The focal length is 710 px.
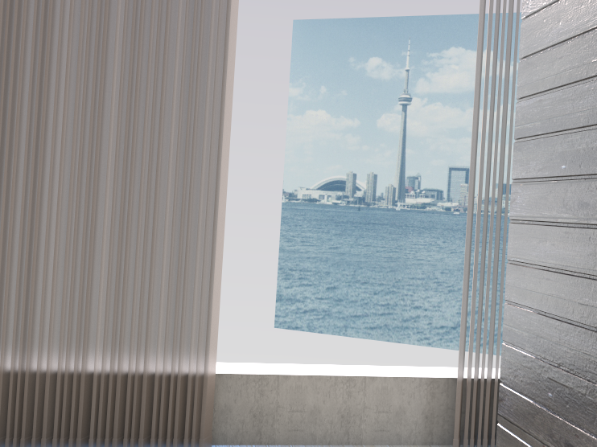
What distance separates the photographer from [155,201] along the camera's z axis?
8.19ft

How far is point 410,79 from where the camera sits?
31.8 m

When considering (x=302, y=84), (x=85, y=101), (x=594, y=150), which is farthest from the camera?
(x=302, y=84)

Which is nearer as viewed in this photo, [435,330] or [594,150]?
[594,150]

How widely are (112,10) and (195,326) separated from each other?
3.75 ft

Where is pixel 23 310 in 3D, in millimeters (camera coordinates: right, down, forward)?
(-927, 294, 2436)

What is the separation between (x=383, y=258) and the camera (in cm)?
3220

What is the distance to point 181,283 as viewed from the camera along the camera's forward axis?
2.53 meters

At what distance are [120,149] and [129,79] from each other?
0.79ft

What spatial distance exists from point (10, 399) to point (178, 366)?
1.85 ft

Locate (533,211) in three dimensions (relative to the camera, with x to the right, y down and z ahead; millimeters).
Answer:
(688, -37, 2073)

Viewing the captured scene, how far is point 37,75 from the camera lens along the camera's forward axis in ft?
7.94

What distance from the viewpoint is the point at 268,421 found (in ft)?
8.75

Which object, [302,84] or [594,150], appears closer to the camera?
[594,150]

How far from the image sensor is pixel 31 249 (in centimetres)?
245

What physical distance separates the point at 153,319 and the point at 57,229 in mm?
450

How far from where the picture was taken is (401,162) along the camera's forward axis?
3192cm

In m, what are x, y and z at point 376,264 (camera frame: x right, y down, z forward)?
(3.52, 1.83, 32.32)

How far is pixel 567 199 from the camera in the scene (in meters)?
1.89

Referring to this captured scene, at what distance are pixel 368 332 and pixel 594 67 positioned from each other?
1230 inches

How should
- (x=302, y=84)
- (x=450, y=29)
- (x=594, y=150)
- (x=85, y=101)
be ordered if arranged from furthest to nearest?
(x=302, y=84) → (x=450, y=29) → (x=85, y=101) → (x=594, y=150)

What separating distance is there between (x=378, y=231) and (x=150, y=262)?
30.1m

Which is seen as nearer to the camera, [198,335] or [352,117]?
[198,335]
